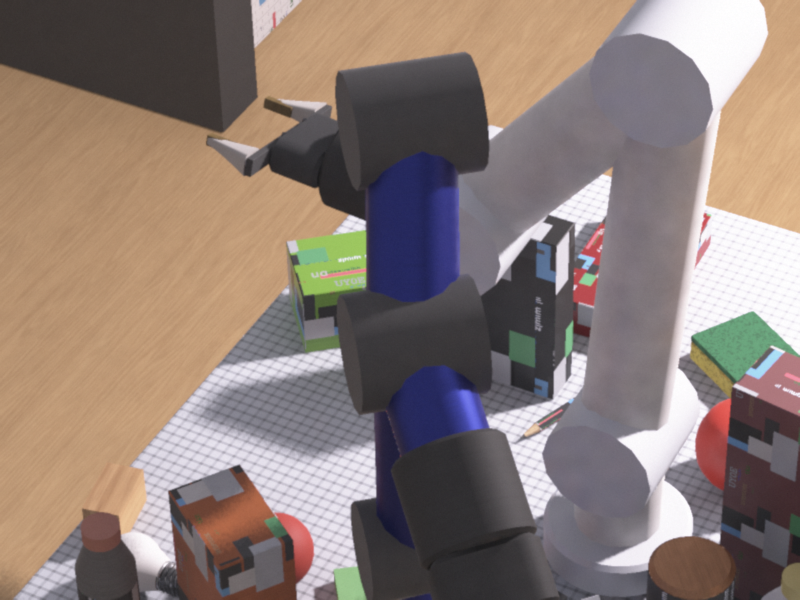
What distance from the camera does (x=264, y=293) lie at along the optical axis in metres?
3.469

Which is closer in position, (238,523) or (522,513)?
(522,513)

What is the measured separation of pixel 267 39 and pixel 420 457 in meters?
2.319

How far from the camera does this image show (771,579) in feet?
7.020

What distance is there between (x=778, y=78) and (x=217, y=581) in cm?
196.9

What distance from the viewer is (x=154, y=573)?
7.127ft

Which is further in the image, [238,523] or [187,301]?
[187,301]

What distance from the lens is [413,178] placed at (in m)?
1.676

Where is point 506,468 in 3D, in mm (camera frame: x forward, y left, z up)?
(1648, -65, -102)

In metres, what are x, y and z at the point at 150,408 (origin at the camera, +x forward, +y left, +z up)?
(3.307, 0.304, -0.132)

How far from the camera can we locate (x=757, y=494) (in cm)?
209.5

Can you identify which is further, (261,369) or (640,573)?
(261,369)

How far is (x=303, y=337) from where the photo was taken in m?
2.420

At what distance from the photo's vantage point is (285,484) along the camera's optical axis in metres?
2.297

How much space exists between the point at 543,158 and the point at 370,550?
1.015ft

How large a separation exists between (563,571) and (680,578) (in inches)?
7.02

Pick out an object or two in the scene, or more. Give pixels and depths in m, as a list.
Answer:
- bottle [105, 561]: 2.067 m

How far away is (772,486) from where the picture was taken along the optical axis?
2.080 m
